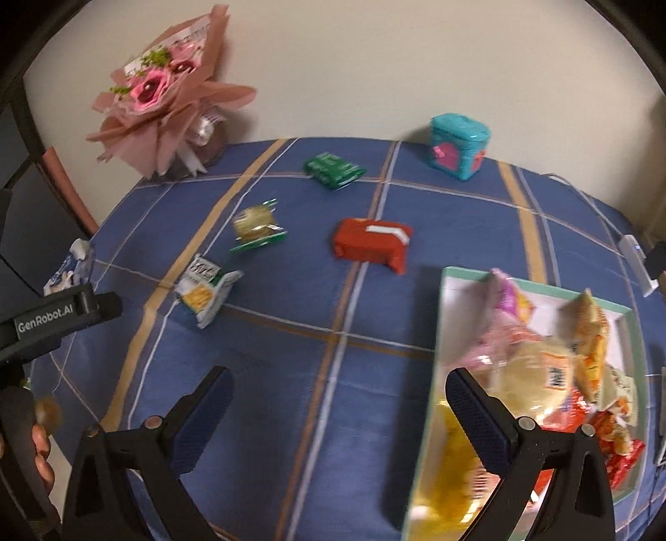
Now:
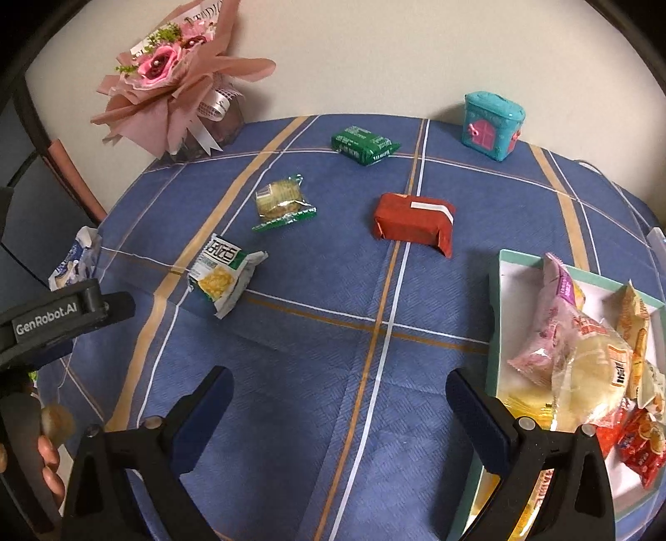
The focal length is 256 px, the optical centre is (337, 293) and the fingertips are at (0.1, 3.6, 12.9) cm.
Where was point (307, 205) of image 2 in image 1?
[279, 229]
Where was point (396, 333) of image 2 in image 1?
[351, 341]
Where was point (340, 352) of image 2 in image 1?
[301, 358]
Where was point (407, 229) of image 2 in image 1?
[363, 250]
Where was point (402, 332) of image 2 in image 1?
[355, 341]
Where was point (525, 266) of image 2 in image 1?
[472, 281]
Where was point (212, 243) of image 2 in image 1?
[196, 262]
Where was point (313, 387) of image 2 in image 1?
[278, 387]
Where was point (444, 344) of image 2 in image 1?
[393, 351]
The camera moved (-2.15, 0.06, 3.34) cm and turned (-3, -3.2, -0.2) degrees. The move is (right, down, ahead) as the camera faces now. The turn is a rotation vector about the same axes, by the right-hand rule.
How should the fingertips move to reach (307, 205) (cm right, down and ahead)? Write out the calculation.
In image 1: (279, 229)
Lens distortion: too large to triangulate
Depth by eye ≈ 25.6 cm
Right of the camera ≈ -3.1 cm
Down from the camera ≈ -9.2 cm
From the fingertips = (right, down, depth) - fingertips = (-3.1, -9.2, 25.6) - (0.1, 3.6, 12.9) = (-3.2, -12.8, 12.7) cm
Would closing now pinch that exact spot? no
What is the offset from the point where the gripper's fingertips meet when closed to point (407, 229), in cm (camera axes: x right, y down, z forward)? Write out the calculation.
In image 1: (363, 250)
Lens distortion: too large to triangulate
Depth by eye ≈ 21.4 cm
Right of the camera ≈ 6.2 cm
Down from the camera ≈ -5.6 cm
From the fingertips = (right, down, depth) - fingertips = (6.2, -5.6, 21.4) - (0.1, 3.6, 12.9) = (6.1, -9.2, 8.5) cm
Would closing now pinch that exact spot? no
